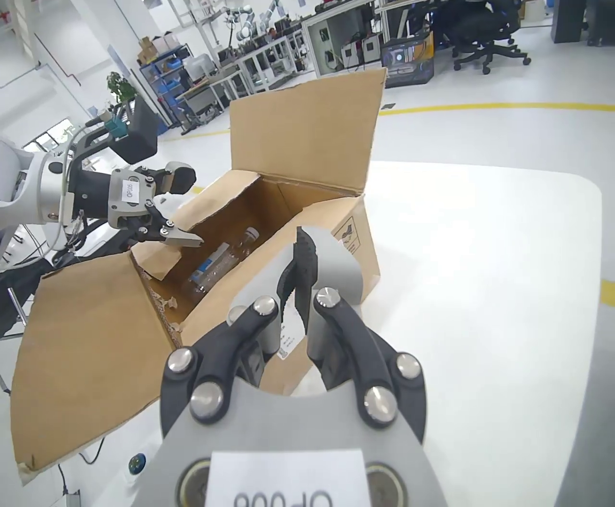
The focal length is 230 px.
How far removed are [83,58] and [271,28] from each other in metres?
4.085

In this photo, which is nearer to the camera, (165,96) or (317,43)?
(317,43)

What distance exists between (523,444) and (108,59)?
7475mm

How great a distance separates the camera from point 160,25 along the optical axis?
14.926 ft

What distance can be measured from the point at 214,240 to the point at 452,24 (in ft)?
10.500

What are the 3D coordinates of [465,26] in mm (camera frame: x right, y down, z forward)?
(1563, -2041, 1951)

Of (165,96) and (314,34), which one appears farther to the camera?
(165,96)

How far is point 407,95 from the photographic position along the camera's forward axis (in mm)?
2209

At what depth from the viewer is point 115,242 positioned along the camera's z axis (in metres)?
1.804

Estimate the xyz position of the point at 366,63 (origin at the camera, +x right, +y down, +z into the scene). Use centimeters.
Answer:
(84.2, -227.4, 280.9)

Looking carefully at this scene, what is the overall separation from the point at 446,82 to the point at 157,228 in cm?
285.7

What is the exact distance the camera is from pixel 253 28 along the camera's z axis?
403.7cm

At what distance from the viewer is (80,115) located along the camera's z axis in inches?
186.46

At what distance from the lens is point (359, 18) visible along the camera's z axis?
9.241 feet

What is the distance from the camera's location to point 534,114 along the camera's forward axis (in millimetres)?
1375

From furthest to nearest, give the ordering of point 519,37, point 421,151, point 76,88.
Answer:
point 76,88 → point 519,37 → point 421,151

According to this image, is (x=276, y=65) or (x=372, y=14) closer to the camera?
(x=372, y=14)

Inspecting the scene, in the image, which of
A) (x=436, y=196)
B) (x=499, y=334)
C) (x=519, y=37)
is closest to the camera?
(x=499, y=334)

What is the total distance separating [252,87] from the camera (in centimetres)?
453.3

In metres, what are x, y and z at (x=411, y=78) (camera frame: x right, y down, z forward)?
(1.163, -1.713, 2.307)

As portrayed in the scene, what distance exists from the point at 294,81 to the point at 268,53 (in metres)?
0.744

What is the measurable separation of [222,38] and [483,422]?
248.76 inches

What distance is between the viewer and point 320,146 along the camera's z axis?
0.292 metres
